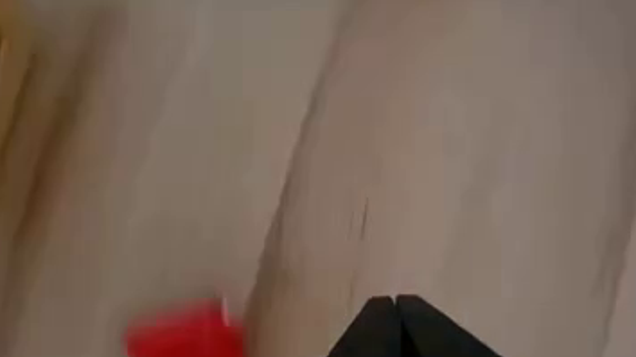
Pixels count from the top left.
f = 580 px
the surface at (288, 192) distance from lens: 20.7 cm.
measured distance the surface at (160, 203) to the surface at (475, 207): 11.5 cm.
depth offset the surface at (299, 42) relative to the surface at (29, 313): 3.2 cm.
the surface at (123, 47) distance from lens: 20.5 cm.
spatial distance the surface at (288, 192) to the surface at (123, 47): 7.5 cm.
